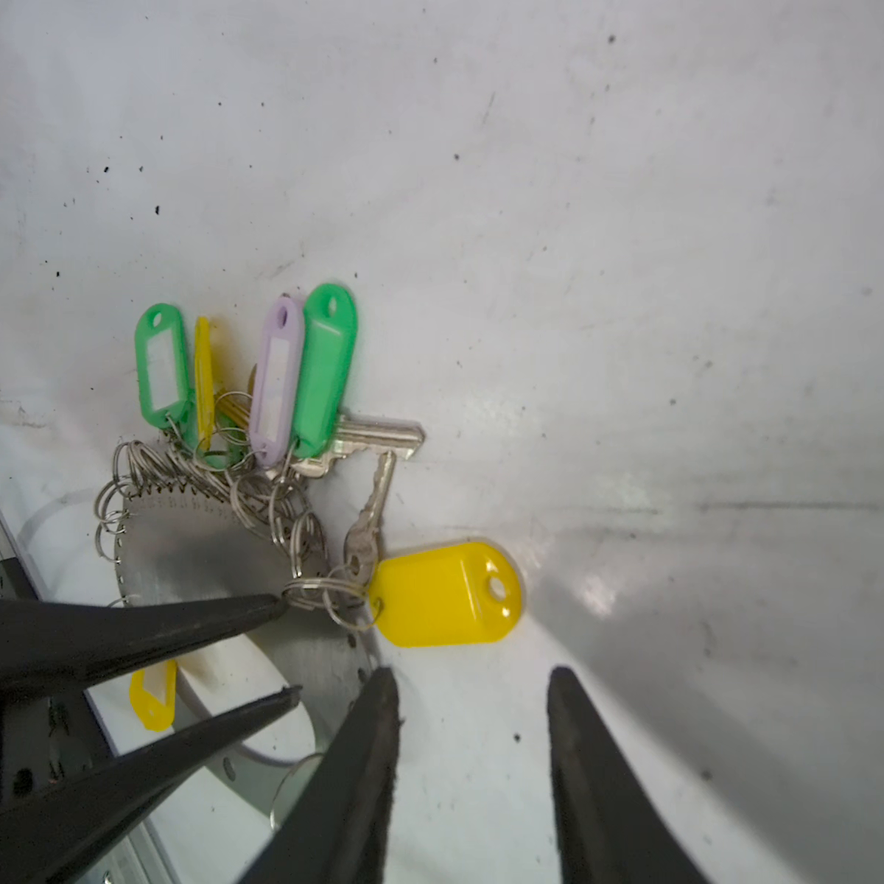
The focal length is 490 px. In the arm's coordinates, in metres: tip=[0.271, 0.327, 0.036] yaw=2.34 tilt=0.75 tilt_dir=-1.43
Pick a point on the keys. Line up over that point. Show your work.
Keys: pixel (375, 440)
Spot straight below the gripper: (525, 647)
Offset right in the picture ~ -0.045 m
Offset up in the picture ~ 0.042 m
Picture right, in the arm's axes = (cos(yaw), sin(yaw)) = (cos(2.34), sin(2.34)) = (-0.696, 0.718)
Picture up, in the arm's axes = (-sin(yaw), cos(yaw)) = (-0.718, -0.696)
Move = offset right * picture right + offset up * picture up = -0.045 * (-0.696, 0.718) + 0.042 * (-0.718, -0.696) = (0.001, -0.062) m
Target = tip + move = (0.271, 0.327) + (0.001, -0.062) = (0.272, 0.265) m
Length of the move = sqrt(0.001**2 + (-0.062)**2) = 0.062 m
Lined up already (within 0.02 m)? 0.062 >= 0.02, so no
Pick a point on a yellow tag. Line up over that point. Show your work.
Yellow tag: pixel (446, 592)
Spot straight below the gripper: (525, 647)
Offset right in the picture ~ -0.019 m
Offset up in the picture ~ 0.009 m
Picture right, in the arm's axes = (cos(yaw), sin(yaw)) = (cos(2.34), sin(2.34)) = (-0.696, 0.718)
Picture up, in the arm's axes = (-sin(yaw), cos(yaw)) = (-0.718, -0.696)
Move = offset right * picture right + offset up * picture up = -0.019 * (-0.696, 0.718) + 0.009 * (-0.718, -0.696) = (0.007, -0.020) m
Target = tip + move = (0.271, 0.327) + (0.007, -0.020) = (0.278, 0.307) m
Length of the move = sqrt(0.007**2 + (-0.020)**2) = 0.021 m
Lined up already (within 0.02 m)? 0.021 >= 0.02, so no
